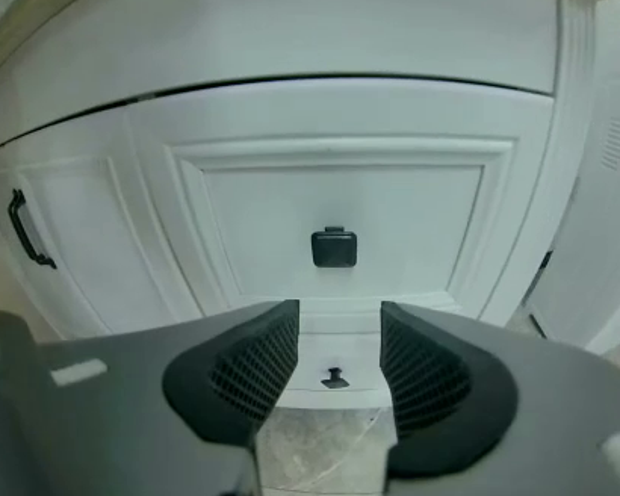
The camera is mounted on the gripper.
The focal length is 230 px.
- depth from camera for the spot at pixel (167, 115)
Round it.
- Roughly 13 cm
- Give the 3D distance separating the spot at pixel (407, 100) and the spot at pixel (371, 136). Round it.
- Roughly 3 cm
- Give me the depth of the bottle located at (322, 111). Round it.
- No bottle visible
- How far is the cabinet located at (510, 171) from me, looking through this camera? Round it.
- Roughly 13 cm
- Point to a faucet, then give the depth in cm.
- Can't see any faucet
